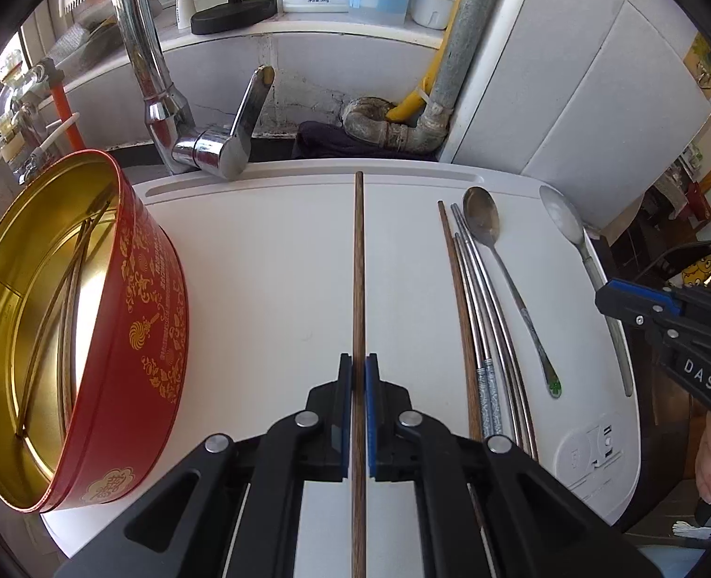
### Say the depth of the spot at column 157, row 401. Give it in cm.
12.1

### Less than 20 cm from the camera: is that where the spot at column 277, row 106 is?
no

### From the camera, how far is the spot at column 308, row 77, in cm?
25.2

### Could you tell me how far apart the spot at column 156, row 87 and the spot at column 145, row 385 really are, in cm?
22.5

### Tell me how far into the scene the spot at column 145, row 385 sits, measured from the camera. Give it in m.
0.109

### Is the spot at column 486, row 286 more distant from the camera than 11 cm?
yes

